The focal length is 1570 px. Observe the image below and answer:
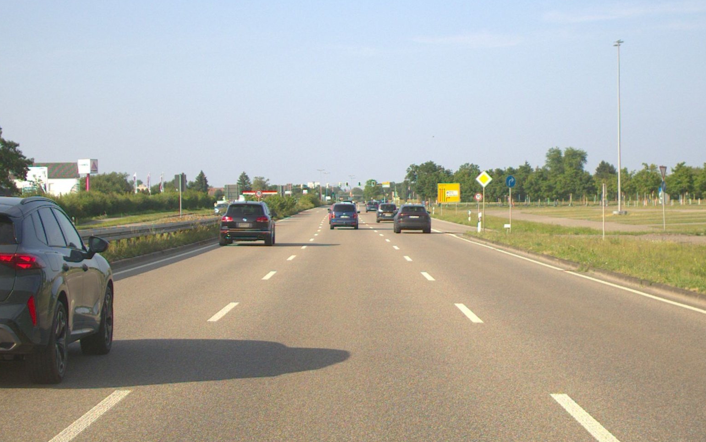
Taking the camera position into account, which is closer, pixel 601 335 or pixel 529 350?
pixel 529 350

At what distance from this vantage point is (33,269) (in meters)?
12.0

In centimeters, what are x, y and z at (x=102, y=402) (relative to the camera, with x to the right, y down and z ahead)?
(-194, 139, 1215)

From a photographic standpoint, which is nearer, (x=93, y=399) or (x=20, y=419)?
(x=20, y=419)

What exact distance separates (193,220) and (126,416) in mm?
46438

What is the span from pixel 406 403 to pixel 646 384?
255cm

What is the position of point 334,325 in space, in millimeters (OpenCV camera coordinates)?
(-229, 1321, 20008)

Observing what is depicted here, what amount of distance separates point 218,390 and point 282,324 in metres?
7.06

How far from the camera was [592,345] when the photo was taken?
1761cm

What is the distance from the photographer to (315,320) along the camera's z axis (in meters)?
20.9

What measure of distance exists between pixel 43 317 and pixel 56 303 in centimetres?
58

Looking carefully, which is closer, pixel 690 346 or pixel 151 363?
pixel 151 363

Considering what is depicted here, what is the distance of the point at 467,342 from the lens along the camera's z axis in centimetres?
1759

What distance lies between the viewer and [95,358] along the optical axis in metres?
14.8

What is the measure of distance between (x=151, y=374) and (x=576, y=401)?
13.1 feet

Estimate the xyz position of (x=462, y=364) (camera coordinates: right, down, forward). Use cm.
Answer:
(106, 138, 1522)

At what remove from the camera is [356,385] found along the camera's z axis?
13417mm

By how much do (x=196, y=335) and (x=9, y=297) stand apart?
6.89m

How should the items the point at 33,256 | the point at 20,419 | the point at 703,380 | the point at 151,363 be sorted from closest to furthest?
the point at 20,419
the point at 33,256
the point at 703,380
the point at 151,363

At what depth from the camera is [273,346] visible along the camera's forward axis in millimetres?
17061

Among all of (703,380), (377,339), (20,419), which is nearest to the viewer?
(20,419)

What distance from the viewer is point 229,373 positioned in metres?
14.3

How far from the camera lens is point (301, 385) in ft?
43.9
